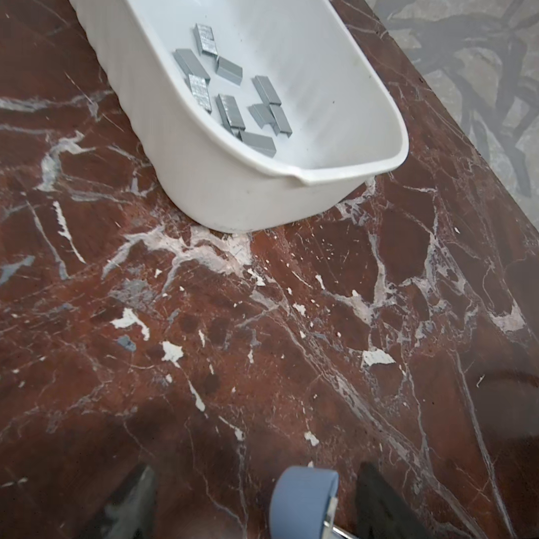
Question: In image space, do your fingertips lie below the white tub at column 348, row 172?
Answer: Yes

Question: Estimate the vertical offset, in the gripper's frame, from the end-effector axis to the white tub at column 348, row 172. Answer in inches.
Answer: 2.4 in up

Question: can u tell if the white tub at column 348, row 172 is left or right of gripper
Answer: Right

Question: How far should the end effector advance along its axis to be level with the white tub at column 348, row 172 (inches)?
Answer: 4.3 in

